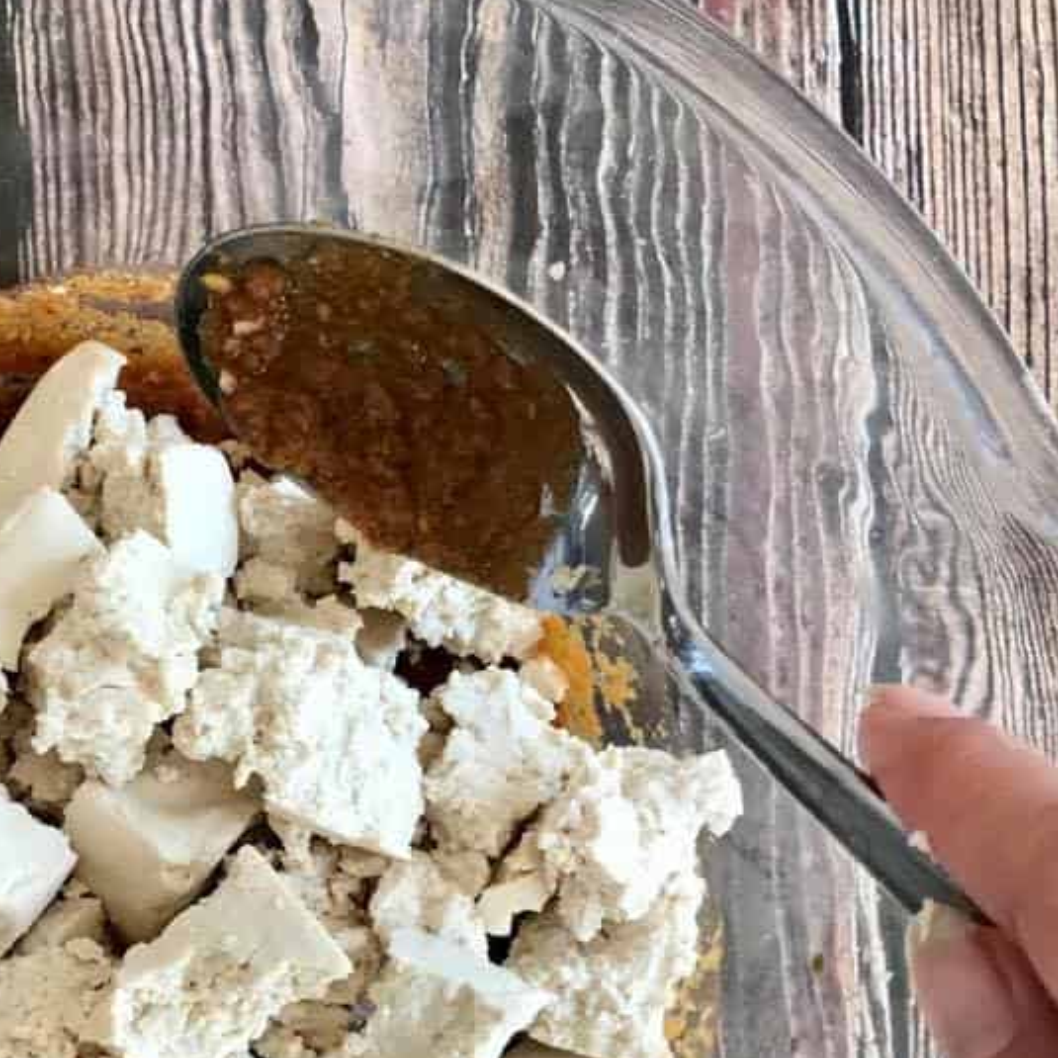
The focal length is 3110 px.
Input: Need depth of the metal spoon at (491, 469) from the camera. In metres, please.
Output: 0.349
